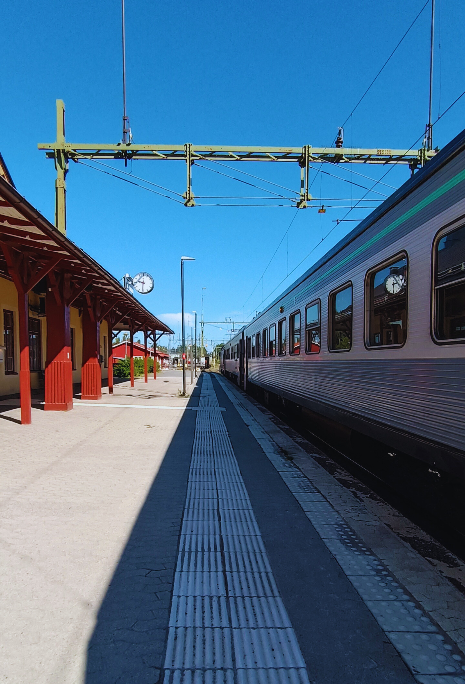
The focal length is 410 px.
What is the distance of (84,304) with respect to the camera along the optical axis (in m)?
13.8

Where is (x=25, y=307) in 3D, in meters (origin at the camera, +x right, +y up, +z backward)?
(-4.36, 0.74, -8.72)

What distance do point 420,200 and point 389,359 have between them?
147cm

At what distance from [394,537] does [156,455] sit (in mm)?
3826

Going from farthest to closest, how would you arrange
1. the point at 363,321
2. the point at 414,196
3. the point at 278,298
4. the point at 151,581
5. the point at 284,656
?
1. the point at 278,298
2. the point at 363,321
3. the point at 414,196
4. the point at 151,581
5. the point at 284,656

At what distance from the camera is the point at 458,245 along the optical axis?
3018 mm

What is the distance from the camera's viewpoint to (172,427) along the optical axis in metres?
9.02

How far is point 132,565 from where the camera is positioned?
299 cm

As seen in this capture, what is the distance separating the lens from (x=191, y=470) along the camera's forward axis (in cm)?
559

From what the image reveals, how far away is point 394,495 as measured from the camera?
4590 millimetres

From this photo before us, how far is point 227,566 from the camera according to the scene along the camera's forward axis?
3.01 metres

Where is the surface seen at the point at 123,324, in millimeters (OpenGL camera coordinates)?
(-7258, 1178, -27594)

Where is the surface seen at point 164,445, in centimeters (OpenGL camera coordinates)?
(-117, -178, -709)

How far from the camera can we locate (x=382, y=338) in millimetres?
4254

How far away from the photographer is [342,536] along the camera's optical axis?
11.5ft

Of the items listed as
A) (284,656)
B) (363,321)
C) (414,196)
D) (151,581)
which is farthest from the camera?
(363,321)

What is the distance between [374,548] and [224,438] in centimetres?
476

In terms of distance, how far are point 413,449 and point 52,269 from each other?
8.26 meters

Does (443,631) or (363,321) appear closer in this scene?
(443,631)

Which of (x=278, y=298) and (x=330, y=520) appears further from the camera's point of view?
(x=278, y=298)

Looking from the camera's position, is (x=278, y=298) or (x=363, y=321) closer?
(x=363, y=321)

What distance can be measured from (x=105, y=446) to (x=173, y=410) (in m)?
5.21

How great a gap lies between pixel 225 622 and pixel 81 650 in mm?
777
